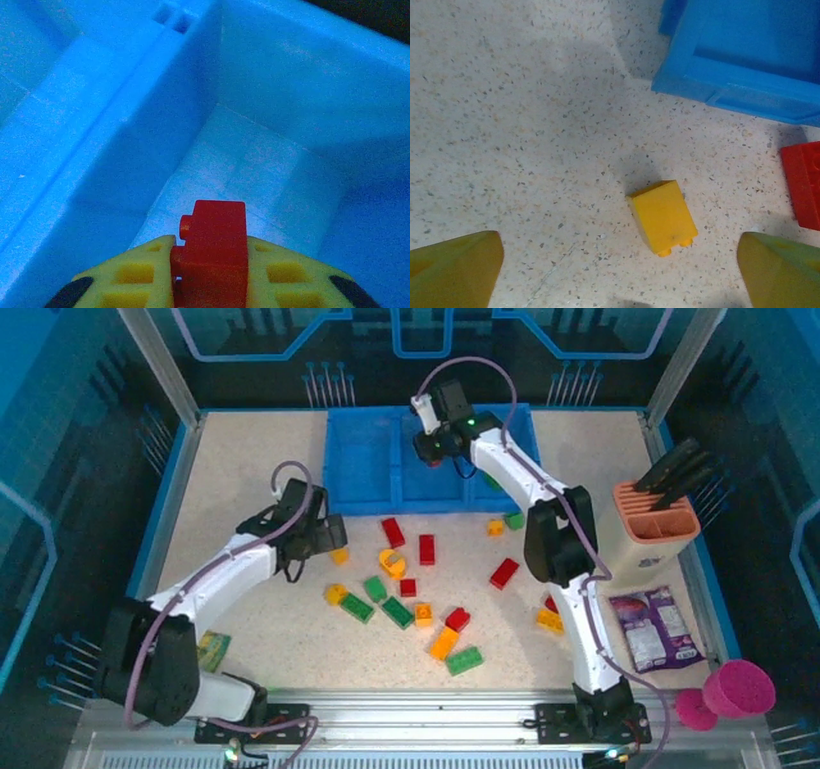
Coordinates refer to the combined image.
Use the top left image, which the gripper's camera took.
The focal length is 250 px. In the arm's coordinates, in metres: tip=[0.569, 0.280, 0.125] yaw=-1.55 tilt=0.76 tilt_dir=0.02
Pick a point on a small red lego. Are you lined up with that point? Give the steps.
Small red lego: pixel (217, 224)
Where the gripper would land if lowered vertically: (209, 249)
Offset right in the image ≈ 0.002 m
Offset up in the image ≈ 0.008 m
Image right, in the arm's axes = (cos(yaw), sin(yaw)) = (cos(-1.55), sin(-1.55)) = (0.021, -1.000)
Image up, in the arm's axes = (-sin(yaw), cos(yaw)) = (1.000, 0.021)
Move = offset right · image right + offset up · image up = 0.002 · (0.021, -1.000) + 0.008 · (1.000, 0.021) = (0.008, -0.002) m
Target = tip + move = (0.569, 0.280) + (0.008, -0.002) = (0.577, 0.278) m
Length of the move = √(0.008² + (-0.002)²) = 0.008 m
Lined up (within 0.02 m)? 0.008 < 0.02, so yes
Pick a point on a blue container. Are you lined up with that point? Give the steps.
Blue container: pixel (257, 167)
Where the gripper would land if lowered vertically: (209, 249)
Offset right in the image ≈ 0.039 m
Offset up in the image ≈ 0.057 m
Image right, in the arm's axes = (cos(yaw), sin(yaw)) = (cos(-1.55), sin(-1.55)) = (0.021, -1.000)
Image up, in the arm's axes = (-sin(yaw), cos(yaw)) = (1.000, 0.021)
Move = offset right · image right + offset up · image up = 0.039 · (0.021, -1.000) + 0.057 · (1.000, 0.021) = (0.058, -0.038) m
Target = tip + move = (0.569, 0.280) + (0.058, -0.038) = (0.627, 0.242) m
Length of the move = √(0.058² + (-0.038)²) = 0.069 m
Lined up (within 0.02 m)? 0.069 ≥ 0.02, so no
